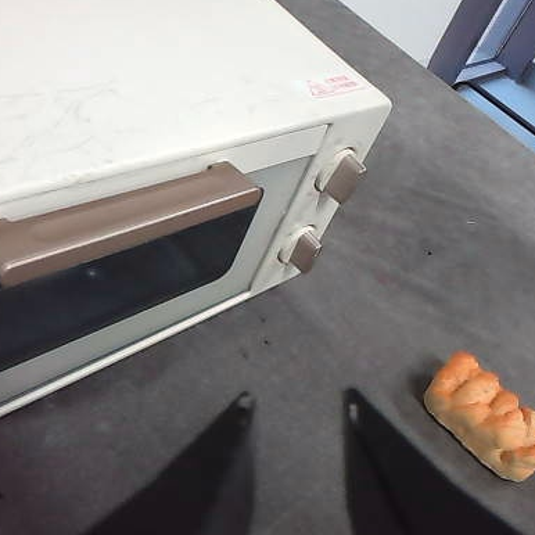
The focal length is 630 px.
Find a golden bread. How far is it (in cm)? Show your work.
Pixel: (489, 415)
Edges: (466, 448), (514, 393)
Apparent span = sqrt((514 - 466)^2 + (448 - 393)^2) = 73 px
Actual span ≈ 5.8 cm
Depth = focal length * actual span / apparent span = 630 * 5.8 / 73 = 50.1 cm
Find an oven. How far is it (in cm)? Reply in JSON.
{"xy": [54, 106], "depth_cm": 28.7}
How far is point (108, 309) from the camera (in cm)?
36.8
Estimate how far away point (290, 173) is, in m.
0.400
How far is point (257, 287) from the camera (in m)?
0.506
